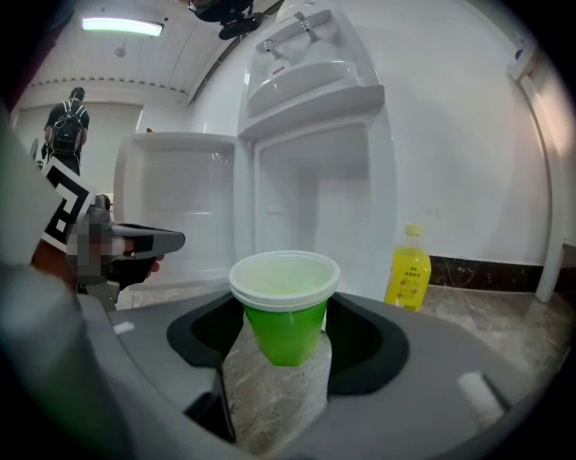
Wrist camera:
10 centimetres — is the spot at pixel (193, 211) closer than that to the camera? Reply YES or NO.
NO
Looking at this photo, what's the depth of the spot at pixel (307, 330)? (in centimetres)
7.2 centimetres
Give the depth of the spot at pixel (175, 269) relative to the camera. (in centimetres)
26.6 centimetres
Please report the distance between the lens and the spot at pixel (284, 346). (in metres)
0.074 metres
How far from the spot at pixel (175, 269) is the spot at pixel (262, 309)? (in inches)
12.8 inches
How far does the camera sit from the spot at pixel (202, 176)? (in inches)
11.1 inches
